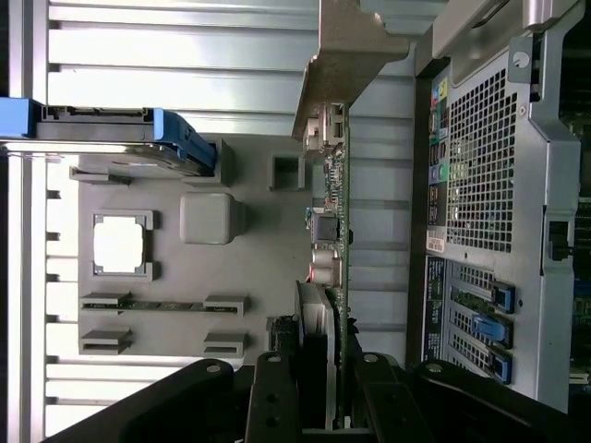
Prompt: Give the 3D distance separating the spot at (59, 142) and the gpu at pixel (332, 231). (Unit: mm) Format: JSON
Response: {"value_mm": 155}

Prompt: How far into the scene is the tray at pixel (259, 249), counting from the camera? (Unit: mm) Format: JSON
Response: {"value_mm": 343}

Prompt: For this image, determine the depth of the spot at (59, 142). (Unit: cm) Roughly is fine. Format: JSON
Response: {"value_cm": 19}

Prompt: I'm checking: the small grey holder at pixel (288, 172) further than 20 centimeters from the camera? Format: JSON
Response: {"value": true}

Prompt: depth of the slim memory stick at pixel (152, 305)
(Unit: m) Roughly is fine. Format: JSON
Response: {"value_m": 0.33}

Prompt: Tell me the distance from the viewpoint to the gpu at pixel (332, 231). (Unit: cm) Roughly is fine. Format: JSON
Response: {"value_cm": 14}

